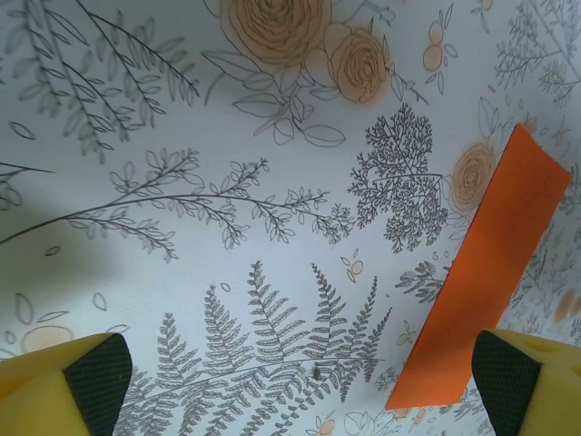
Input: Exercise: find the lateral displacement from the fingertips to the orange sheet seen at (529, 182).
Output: 16.0 cm right
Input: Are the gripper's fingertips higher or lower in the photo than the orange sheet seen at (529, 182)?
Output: lower
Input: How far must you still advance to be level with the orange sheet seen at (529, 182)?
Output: 15.9 cm
